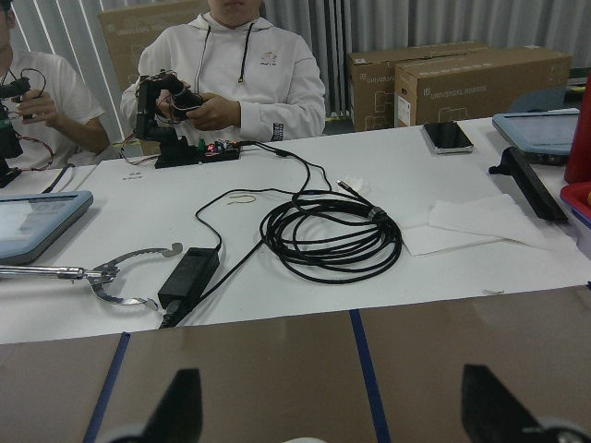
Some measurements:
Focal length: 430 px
depth difference (point (29, 105) farther than point (306, 376)) - 72.9 centimetres
point (311, 341) camera distance - 41.5 centimetres
range to point (220, 308) - 57.8 centimetres
point (418, 64) rearward offset from point (188, 29) - 126.9 centimetres
point (484, 192) distance to camera - 75.4 centimetres
